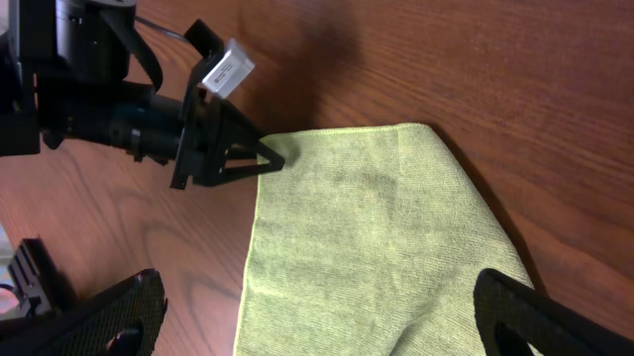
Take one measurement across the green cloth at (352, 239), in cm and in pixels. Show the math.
True size ≈ 23.7 cm
Edge pixels: (252, 239), (507, 239)
Size in the image = 507 - 252 = 255 px
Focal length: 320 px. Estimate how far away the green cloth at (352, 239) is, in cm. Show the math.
Depth = focal length × true size / size in the image = 320 × 23.7 / 255 = 29.7 cm
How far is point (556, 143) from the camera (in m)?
0.241
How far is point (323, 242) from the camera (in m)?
0.309
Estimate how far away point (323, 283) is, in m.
0.300
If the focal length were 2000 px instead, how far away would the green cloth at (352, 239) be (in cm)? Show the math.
Depth = focal length × true size / size in the image = 2000 × 23.7 / 255 = 185.9 cm
